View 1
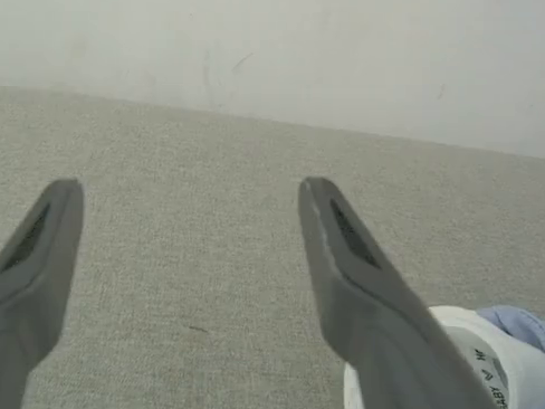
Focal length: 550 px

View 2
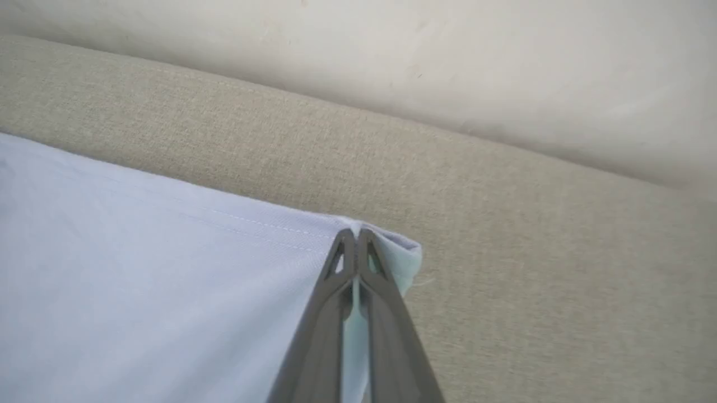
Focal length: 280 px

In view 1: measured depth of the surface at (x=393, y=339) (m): 0.08
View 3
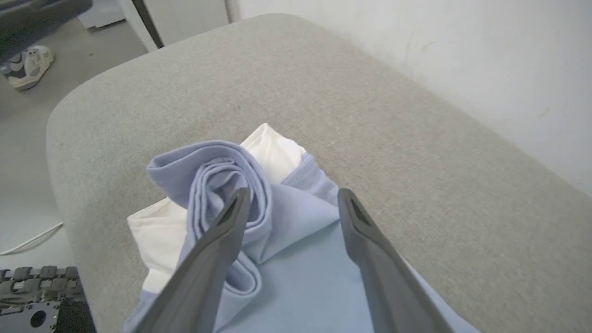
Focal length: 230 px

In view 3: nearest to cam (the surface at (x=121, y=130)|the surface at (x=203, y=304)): surface at (x=203, y=304)
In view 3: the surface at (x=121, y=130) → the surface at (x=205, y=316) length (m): 0.30
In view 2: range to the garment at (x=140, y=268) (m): 0.18
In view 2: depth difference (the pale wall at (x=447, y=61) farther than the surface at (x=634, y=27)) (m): 0.09
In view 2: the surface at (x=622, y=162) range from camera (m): 0.36
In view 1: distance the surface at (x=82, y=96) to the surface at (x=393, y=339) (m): 0.45
